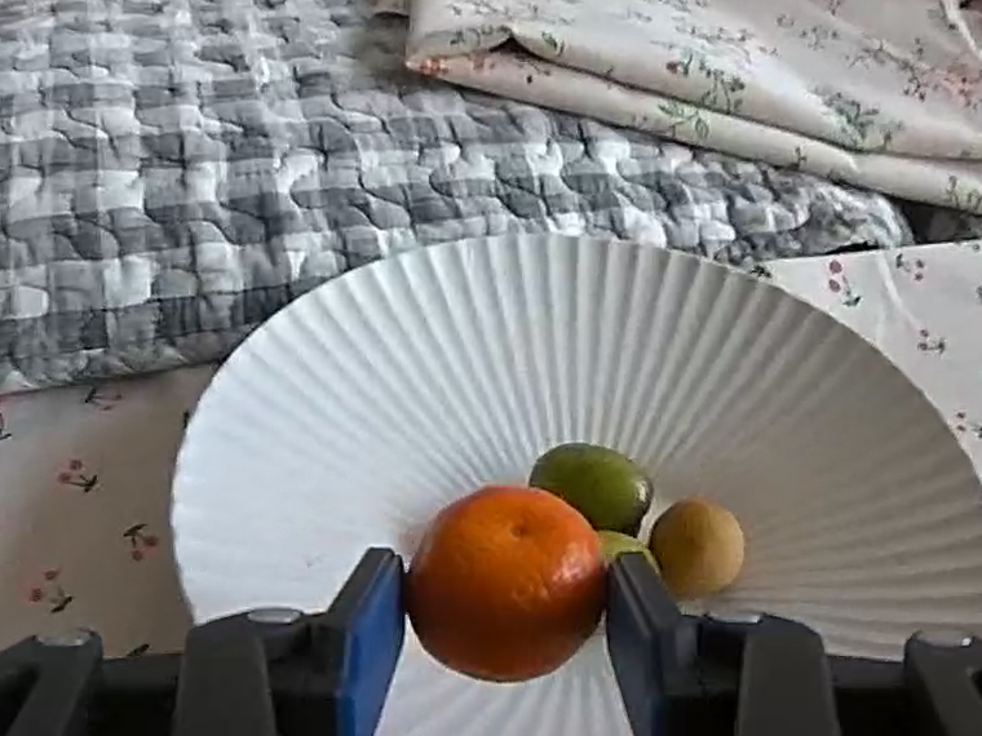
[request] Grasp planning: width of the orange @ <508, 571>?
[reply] Approximately 3.0 cm.
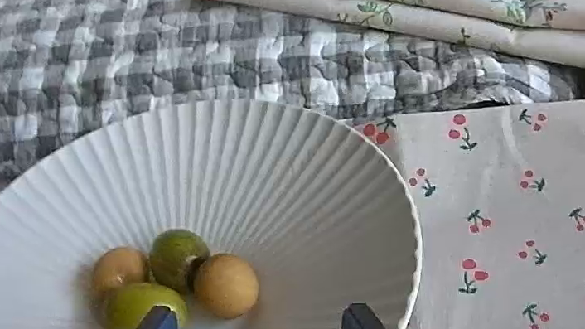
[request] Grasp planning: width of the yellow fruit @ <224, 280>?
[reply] Approximately 2.7 cm.
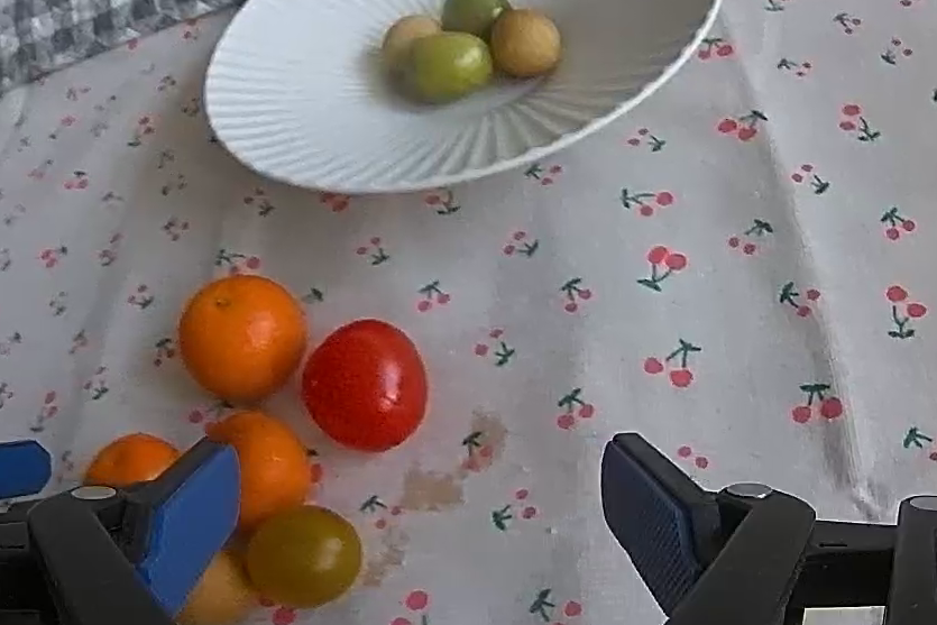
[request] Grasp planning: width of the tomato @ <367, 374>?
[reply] Approximately 3.7 cm.
